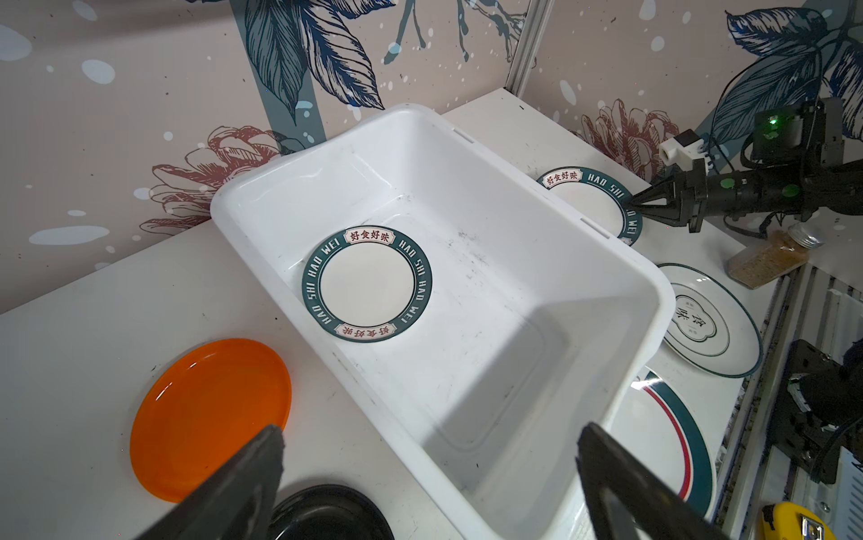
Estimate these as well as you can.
The left/right displacement of the orange plate at pixel (223,392) relative to the tool tip is 231 mm to the left.
Relative to the gripper, the black plate at pixel (328,512) is on the left.
In the pointing direction, the distance still to close between the jaws and the black plate at pixel (328,512) is 102 mm.
For the fingertips to be even with the white plastic bin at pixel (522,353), the arm must advance 261 mm.
